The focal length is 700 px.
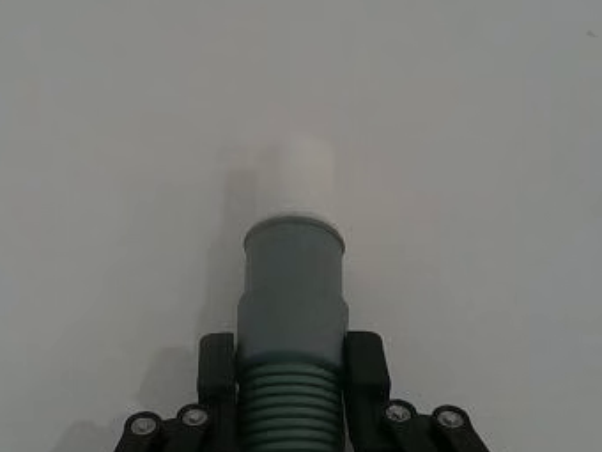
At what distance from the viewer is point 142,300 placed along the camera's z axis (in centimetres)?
18.0

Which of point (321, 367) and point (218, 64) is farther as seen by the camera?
point (218, 64)

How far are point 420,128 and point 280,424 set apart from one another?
0.10 meters

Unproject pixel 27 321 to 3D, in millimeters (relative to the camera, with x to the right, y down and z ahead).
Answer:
(-70, 25, 175)

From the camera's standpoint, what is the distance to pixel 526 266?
0.610 feet

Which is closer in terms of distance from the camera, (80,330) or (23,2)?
(80,330)

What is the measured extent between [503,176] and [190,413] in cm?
11.4

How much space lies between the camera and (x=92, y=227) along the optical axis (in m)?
0.19

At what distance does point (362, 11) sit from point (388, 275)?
104mm

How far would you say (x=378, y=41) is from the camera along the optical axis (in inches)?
9.17

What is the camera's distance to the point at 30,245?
187 mm

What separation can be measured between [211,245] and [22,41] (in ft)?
0.34

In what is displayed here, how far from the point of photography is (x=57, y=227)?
0.623 feet

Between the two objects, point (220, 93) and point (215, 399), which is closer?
point (215, 399)

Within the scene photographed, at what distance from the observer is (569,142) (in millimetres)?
212

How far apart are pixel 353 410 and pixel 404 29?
0.455 ft

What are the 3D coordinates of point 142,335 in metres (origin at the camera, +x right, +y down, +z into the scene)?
(-0.040, 0.028, 0.175)

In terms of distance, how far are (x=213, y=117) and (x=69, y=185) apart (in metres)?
0.05

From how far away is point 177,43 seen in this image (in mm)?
231

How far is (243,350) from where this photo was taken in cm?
15.8

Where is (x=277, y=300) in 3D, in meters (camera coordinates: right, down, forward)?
(-0.006, 0.017, 0.161)
